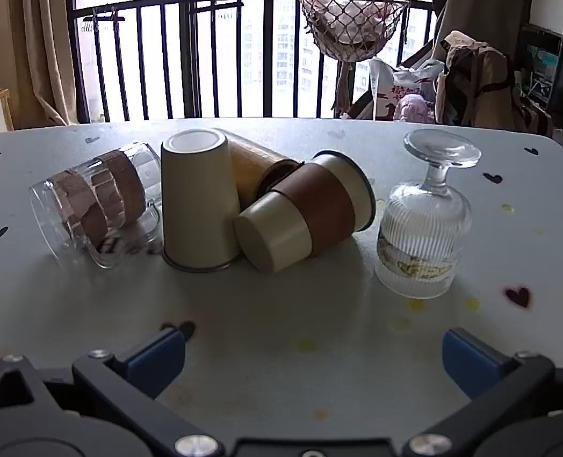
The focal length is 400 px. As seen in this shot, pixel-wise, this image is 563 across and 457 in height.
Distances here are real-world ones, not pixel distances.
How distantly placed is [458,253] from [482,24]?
1819mm

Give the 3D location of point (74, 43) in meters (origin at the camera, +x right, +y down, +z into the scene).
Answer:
(-1.151, -1.003, 1.811)

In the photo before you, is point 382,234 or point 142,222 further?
point 142,222

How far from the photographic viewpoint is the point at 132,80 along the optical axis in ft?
6.459

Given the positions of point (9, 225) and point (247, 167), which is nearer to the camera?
point (247, 167)

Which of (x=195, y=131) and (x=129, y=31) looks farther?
(x=129, y=31)

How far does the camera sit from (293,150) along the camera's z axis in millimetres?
539

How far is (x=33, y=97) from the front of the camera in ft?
5.765

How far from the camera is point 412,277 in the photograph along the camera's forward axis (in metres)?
0.296

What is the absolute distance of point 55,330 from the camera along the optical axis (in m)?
0.274

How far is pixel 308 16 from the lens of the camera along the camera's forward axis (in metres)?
1.236

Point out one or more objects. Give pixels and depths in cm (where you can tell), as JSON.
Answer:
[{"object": "ribbed stemmed glass", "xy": [427, 225]}, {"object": "tan cup", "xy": [255, 166], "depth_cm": 35.3}, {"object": "cream paper cup", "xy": [199, 198], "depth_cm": 30.9}, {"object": "brown-sleeved cup", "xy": [309, 215], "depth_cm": 31.0}, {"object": "clear glass mug", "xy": [99, 204]}]

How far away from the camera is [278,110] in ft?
6.763

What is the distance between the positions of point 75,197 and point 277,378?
0.227 meters

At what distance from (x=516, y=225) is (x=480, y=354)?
369mm

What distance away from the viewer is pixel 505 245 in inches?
14.30

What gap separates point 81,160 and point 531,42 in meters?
1.780

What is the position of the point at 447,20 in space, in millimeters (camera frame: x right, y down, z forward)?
(757, -982, 1575)
